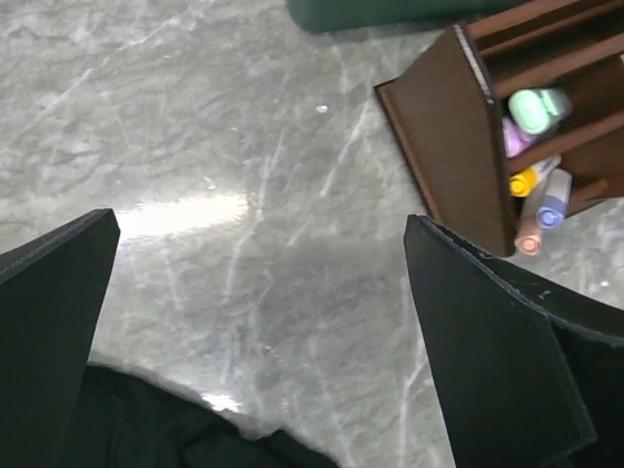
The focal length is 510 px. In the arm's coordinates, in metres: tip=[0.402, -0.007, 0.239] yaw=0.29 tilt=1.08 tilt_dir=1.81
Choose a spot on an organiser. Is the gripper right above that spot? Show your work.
Organiser: pixel (463, 141)
Spot straight below the gripper: (248, 246)
Error right in the image ≈ 0.122 m
Error up in the image ≈ 0.059 m
Image right, in the arm's axes = (cos(yaw), sin(yaw)) = (cos(0.29), sin(0.29)) = (0.958, 0.286)
Image up, in the arm's axes = (-sin(yaw), cos(yaw)) = (-0.286, 0.958)
Move = error right · image right + error up · image up = 0.122 · (0.958, 0.286) + 0.059 · (-0.286, 0.958) = (0.100, 0.091) m
Target = tip + move = (0.402, -0.007) + (0.100, 0.091) = (0.502, 0.084) m
Length of the move = √(0.100² + 0.091²) = 0.135 m
Lined up (within 0.02 m)? 0.135 ≥ 0.02, so no
